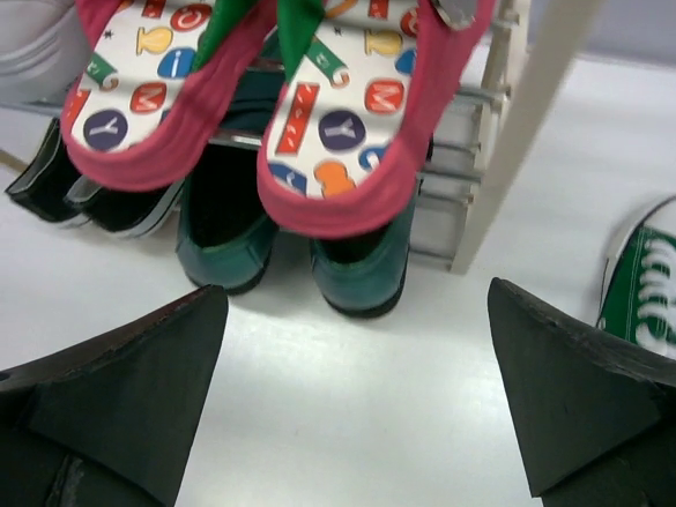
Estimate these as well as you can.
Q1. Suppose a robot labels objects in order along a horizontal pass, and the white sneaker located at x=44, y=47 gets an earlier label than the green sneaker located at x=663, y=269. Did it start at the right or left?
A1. left

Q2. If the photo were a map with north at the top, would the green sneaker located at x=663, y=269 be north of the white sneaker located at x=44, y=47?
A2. no

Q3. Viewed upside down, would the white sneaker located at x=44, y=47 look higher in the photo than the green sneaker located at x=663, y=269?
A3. no

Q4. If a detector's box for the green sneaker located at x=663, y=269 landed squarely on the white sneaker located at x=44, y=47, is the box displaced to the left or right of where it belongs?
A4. left

